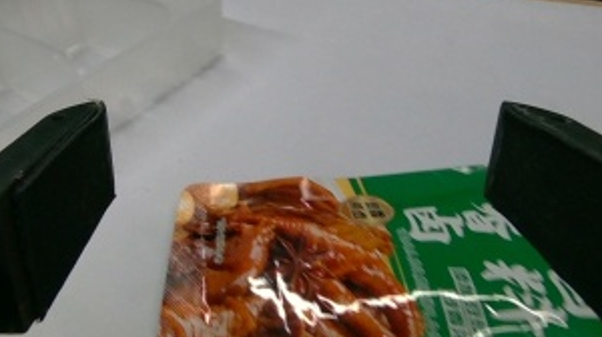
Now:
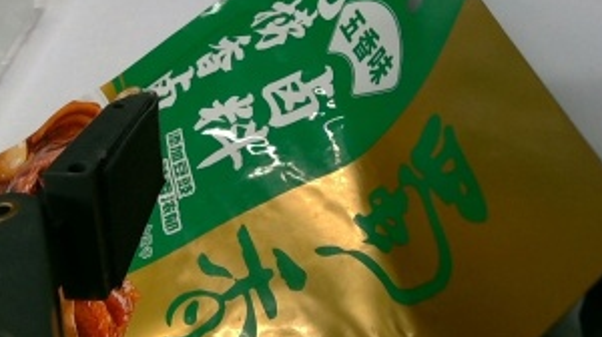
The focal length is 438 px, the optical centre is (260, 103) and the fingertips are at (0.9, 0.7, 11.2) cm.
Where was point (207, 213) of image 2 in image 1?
out of view
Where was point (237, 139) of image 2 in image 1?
[534, 309]
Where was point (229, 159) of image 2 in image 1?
[529, 325]
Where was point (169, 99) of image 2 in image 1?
[442, 235]
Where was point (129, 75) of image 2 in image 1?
[369, 183]
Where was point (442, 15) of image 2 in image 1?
out of view
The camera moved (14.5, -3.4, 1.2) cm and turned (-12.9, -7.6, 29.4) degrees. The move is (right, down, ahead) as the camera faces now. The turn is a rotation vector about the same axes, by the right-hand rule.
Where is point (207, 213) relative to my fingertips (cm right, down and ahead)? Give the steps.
Same point in image 1: out of view, so can't triangulate
Depth: about 13.2 cm
Right of the camera = (x - centre x) * depth / focal length = (207 - 260) * 13.2 / 438 = -1.6 cm
Down from the camera = (y - centre y) * depth / focal length = (213 - 103) * 13.2 / 438 = 3.3 cm
From the fingertips = (right, down, depth) - fingertips = (-1.6, 3.3, 13.2) - (0.9, 0.7, 11.2) = (-2.5, 2.6, 2.0) cm
Would closing now pinch that exact spot? no
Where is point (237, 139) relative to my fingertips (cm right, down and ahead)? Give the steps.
Same point in image 1: (534, 309)
Lens distortion: small
With the camera's turn undone = (534, 309) rotated by (12.9, 7.6, -29.4) degrees = (654, 37)
Shift in x = 654 - 237 = 417 px
Pixels from centre = 654 - 260 = 394 px
Depth = (focal length * move right - pixels from centre * move ahead) / shift = (438 * 14.5 - 394 * 1.2) / 417 = (6351 - 472.8) / 417 = 5878.2 / 417 = 14.1 cm
Right of the camera = (x - centre x) * depth / focal length = (237 - 260) * 14.1 / 438 = -0.7 cm
Down from the camera = (y - centre y) * depth / focal length = (139 - 103) * 14.1 / 438 = 1.2 cm
From the fingertips = (right, down, depth) - fingertips = (-0.7, 1.2, 14.1) - (0.9, 0.7, 11.2) = (-1.6, 0.5, 2.9) cm
Would closing now pinch that exact spot? no
